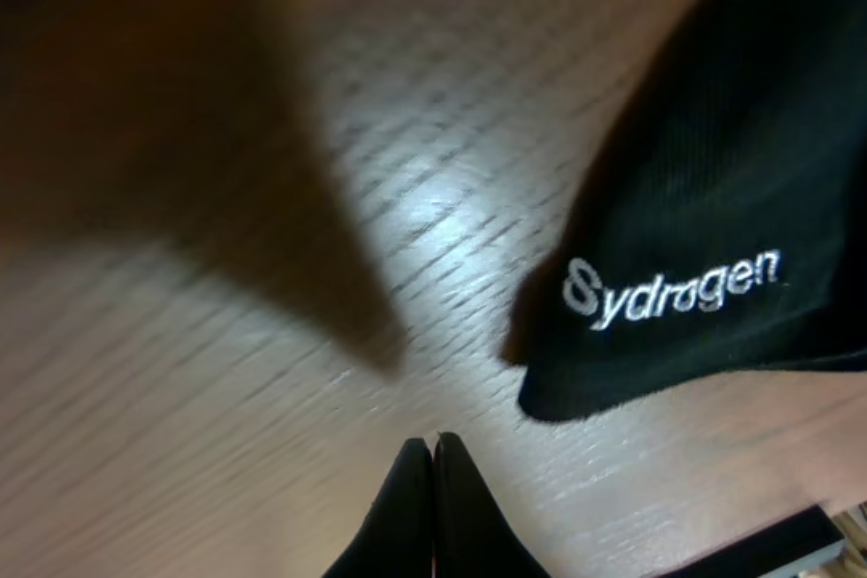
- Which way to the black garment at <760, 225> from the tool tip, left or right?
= right
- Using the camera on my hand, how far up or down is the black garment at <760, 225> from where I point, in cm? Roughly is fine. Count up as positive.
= 4
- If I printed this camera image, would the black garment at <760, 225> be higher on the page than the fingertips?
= yes
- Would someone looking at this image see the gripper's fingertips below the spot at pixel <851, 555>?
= no
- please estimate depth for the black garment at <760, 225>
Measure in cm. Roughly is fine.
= 10
